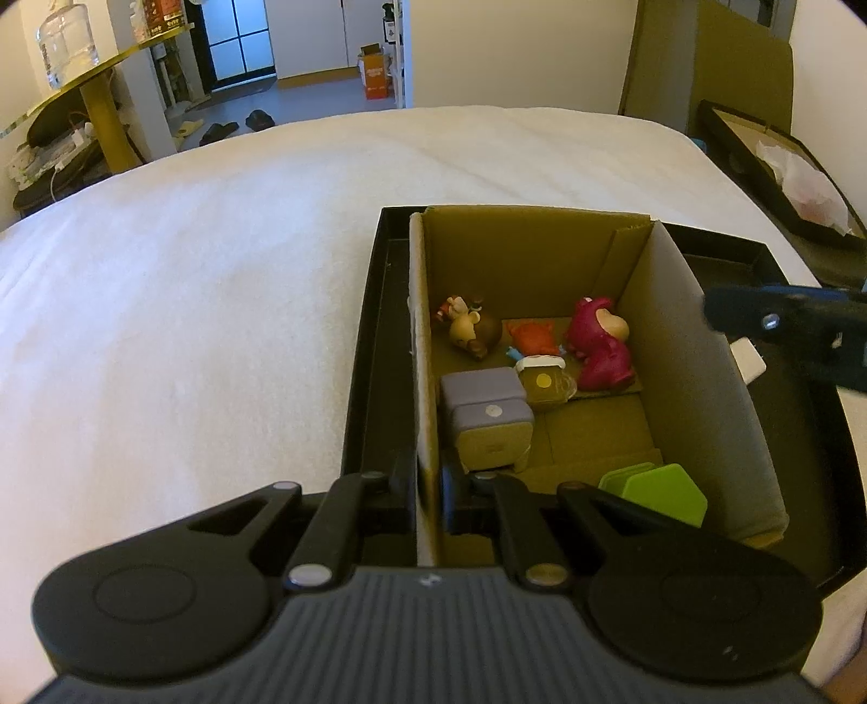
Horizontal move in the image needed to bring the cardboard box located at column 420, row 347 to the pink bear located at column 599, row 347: right.
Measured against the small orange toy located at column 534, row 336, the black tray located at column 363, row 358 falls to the left in the image.
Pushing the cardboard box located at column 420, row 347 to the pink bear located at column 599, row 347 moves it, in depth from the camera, farther
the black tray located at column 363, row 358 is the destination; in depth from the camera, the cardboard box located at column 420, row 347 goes farther
